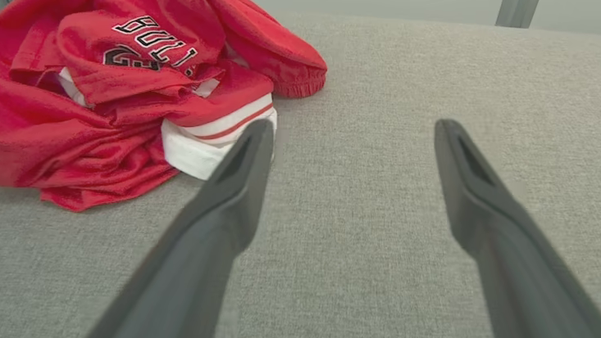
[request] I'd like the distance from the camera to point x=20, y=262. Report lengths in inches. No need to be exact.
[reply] 10 inches.
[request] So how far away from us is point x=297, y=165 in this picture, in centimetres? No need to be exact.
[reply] 28 centimetres.
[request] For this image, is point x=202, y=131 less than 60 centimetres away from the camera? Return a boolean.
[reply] true
